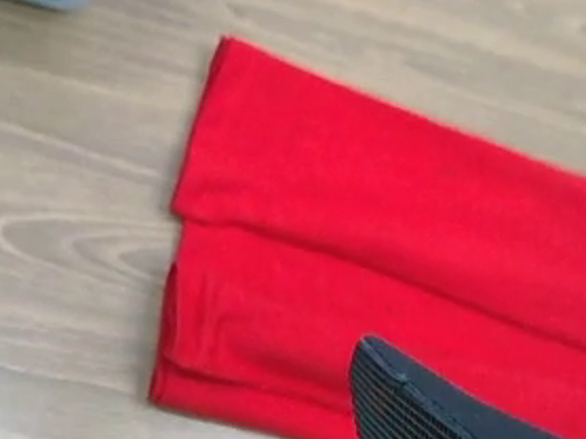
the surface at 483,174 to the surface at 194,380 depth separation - 133mm
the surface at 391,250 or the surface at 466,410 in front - the surface at 466,410
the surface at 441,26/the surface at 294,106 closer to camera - the surface at 294,106
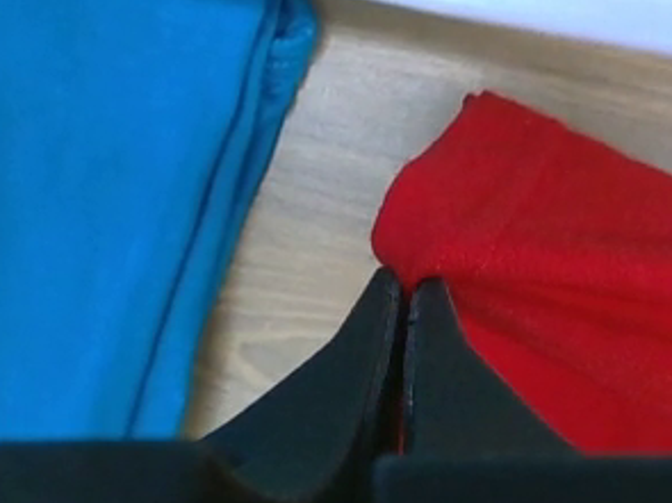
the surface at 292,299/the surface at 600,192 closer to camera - the surface at 600,192
